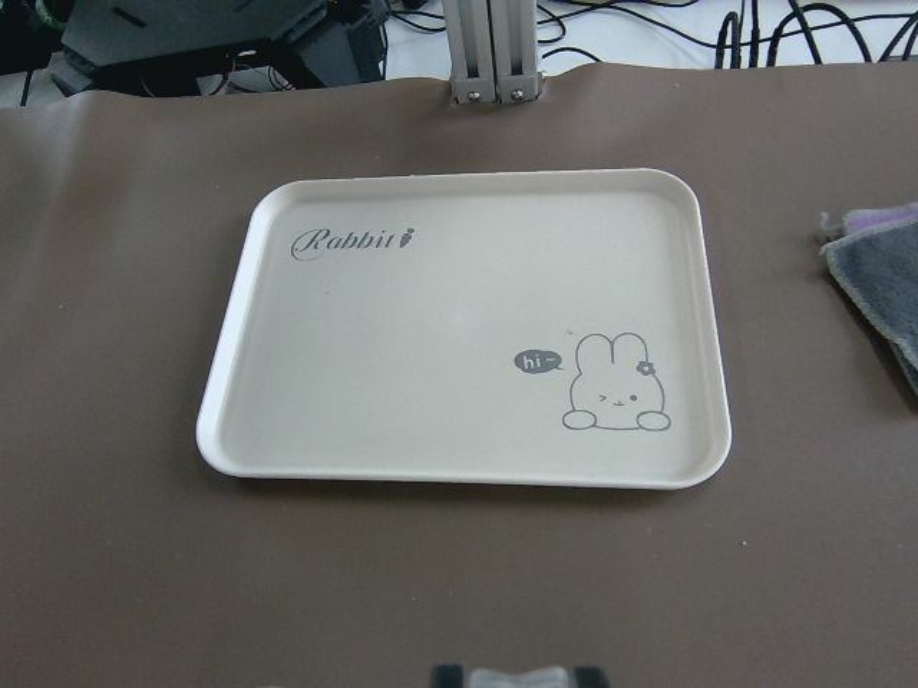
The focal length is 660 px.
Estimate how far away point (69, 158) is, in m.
0.55
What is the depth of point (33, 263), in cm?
49.7
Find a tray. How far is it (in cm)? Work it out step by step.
Location: (453, 328)
Endpoints: (223, 328), (715, 328)
Span in pixels = 715 - 223 = 492 px
Actual span ≈ 30.8 cm
Distance = focal length × actual span / span in pixels = 660 × 30.8 / 492 = 41.3 cm
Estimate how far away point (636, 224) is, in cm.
44.2
